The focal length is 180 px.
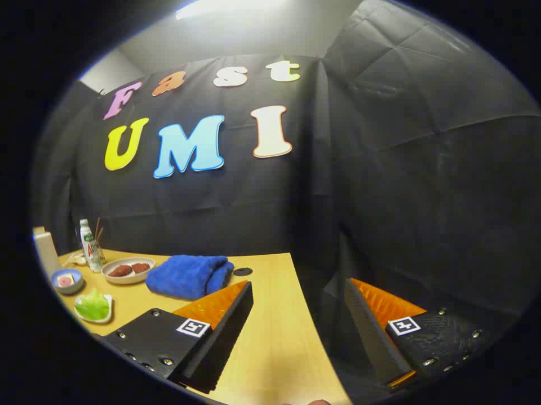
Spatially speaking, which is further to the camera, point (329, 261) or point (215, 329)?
point (329, 261)

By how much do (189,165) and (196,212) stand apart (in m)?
0.237

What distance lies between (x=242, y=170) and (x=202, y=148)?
214 mm

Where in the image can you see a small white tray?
(106,319)

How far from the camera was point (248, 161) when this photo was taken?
75.7cm

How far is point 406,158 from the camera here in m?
0.428

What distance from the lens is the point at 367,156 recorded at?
0.587 m

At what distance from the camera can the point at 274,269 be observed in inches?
19.25

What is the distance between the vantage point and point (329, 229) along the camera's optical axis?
79.1cm

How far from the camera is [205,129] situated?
74.2 cm

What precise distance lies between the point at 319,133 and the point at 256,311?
80.7cm

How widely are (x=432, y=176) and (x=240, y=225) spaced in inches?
27.83

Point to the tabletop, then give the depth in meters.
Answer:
(273, 315), 0.263 meters

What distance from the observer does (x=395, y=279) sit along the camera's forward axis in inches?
17.98

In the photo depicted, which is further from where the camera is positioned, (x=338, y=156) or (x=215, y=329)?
(x=338, y=156)

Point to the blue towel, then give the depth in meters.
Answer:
(190, 275), 0.347 meters

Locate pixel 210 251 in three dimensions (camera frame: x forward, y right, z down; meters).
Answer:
(0.736, -0.263, 0.235)

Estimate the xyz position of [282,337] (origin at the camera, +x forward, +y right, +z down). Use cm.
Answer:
(19.7, 0.5, 22.3)

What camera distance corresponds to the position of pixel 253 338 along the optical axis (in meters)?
0.201

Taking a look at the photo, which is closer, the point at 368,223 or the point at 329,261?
the point at 368,223
